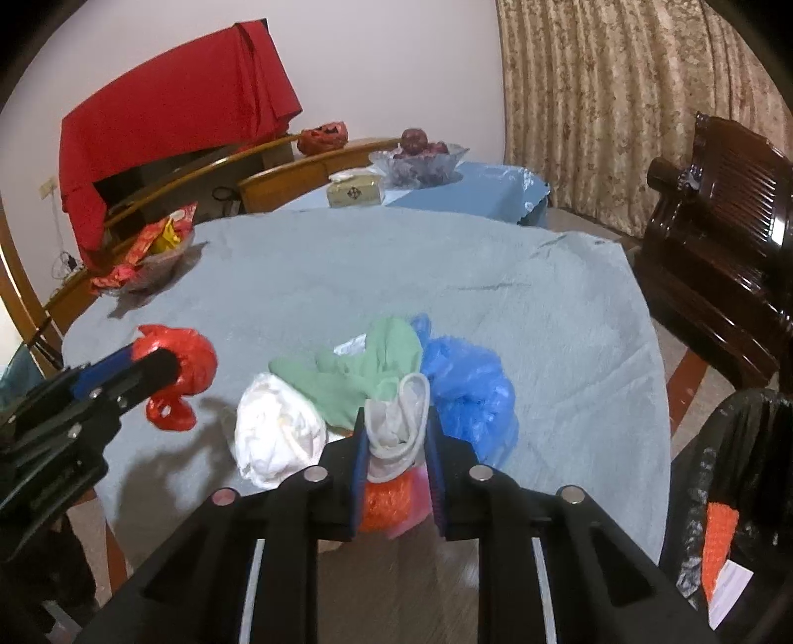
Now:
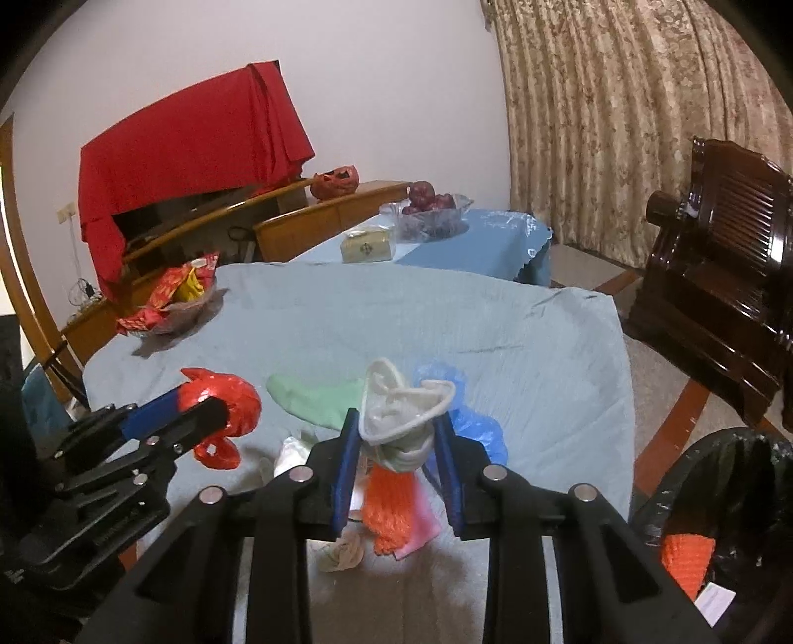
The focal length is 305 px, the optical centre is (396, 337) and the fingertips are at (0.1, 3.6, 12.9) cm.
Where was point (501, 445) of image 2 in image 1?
[512, 395]
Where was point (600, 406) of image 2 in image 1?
[622, 353]
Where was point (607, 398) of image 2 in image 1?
[629, 344]
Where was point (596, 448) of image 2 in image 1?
[622, 399]
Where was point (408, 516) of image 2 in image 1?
[400, 497]
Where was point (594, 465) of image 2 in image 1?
[621, 419]
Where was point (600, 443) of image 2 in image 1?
[626, 393]
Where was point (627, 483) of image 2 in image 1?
[664, 438]
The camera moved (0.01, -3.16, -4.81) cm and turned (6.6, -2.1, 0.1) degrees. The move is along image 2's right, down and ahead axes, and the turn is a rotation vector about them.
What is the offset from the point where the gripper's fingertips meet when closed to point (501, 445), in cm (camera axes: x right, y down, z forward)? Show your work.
Same point in image 1: (512, 395)
Lens distortion: too large to triangulate
Depth ≈ 20.6 cm
Right of the camera ≈ 7.8 cm
Down from the camera ≈ 7.9 cm
Offset = (right, down, depth) - fingertips = (7.8, 7.9, 20.6) - (0.1, 3.6, 12.9) = (7.7, 4.3, 7.7) cm
Would closing now pinch that exact spot? no
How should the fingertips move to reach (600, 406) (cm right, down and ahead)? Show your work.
Same point in image 1: (622, 353)
Lens distortion: too large to triangulate
Depth ≈ 25.2 cm
Right of the camera ≈ 20.5 cm
Down from the camera ≈ 6.9 cm
Offset = (right, down, depth) - fingertips = (20.5, 6.9, 25.2) - (0.1, 3.6, 12.9) = (20.4, 3.3, 12.3) cm
Would closing now pinch that exact spot? no
